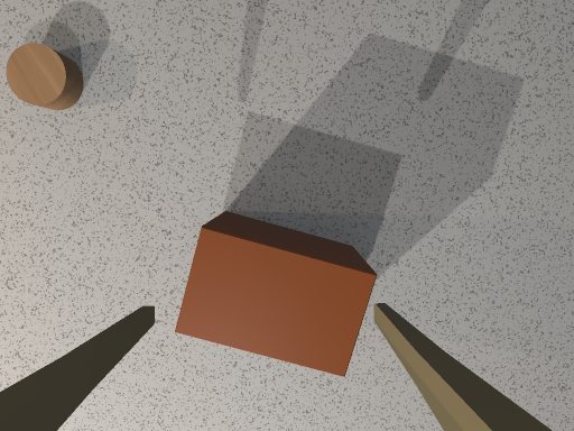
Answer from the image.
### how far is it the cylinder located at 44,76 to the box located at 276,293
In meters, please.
0.222

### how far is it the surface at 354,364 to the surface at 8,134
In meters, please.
0.332

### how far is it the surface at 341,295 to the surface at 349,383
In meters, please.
0.136

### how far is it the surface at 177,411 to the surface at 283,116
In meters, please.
0.261

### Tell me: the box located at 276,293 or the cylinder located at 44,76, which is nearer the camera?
box

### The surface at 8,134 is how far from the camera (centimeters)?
28.7

